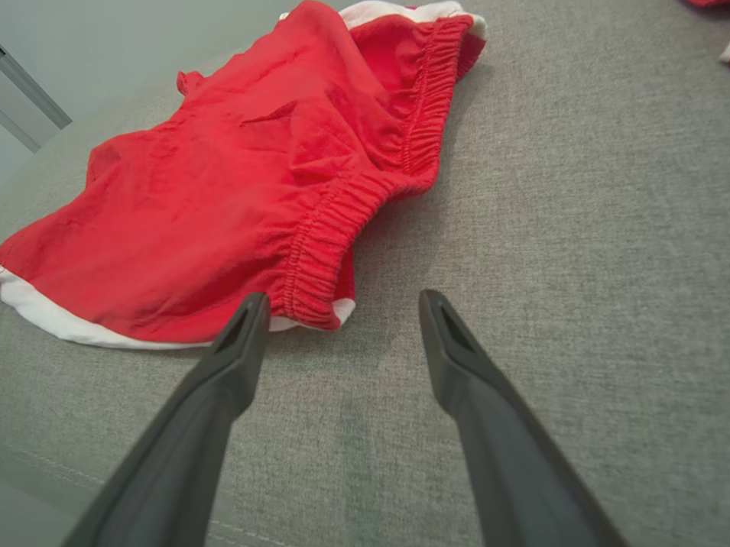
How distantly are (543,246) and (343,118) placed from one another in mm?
101

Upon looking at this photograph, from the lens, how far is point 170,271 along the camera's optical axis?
0.16m

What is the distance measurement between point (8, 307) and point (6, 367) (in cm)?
5.7

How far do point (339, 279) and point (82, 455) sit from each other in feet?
0.50

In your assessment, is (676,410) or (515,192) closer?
(676,410)

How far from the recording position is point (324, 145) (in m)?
0.16

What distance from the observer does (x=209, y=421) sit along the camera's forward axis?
69 millimetres

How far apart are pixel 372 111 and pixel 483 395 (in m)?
0.13

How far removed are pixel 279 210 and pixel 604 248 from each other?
11.6cm

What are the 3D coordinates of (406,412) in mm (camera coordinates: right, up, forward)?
(14, -47, 128)

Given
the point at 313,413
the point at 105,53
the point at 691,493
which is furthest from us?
the point at 105,53

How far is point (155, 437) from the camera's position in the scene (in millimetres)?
62

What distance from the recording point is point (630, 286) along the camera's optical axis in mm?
125

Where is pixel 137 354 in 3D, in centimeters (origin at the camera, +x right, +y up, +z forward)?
(-11.7, -4.2, 18.2)

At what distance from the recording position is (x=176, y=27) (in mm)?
658

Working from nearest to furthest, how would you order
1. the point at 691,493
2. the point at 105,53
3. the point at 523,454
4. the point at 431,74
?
the point at 523,454 → the point at 691,493 → the point at 431,74 → the point at 105,53

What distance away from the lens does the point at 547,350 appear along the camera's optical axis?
12.4 cm

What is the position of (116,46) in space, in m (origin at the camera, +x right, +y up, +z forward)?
(-0.500, 0.459, 0.693)

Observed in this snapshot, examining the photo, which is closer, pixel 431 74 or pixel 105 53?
pixel 431 74

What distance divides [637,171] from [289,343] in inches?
5.83

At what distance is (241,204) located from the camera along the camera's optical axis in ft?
0.53

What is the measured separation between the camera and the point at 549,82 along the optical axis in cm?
18.4

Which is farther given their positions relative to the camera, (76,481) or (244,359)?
(76,481)
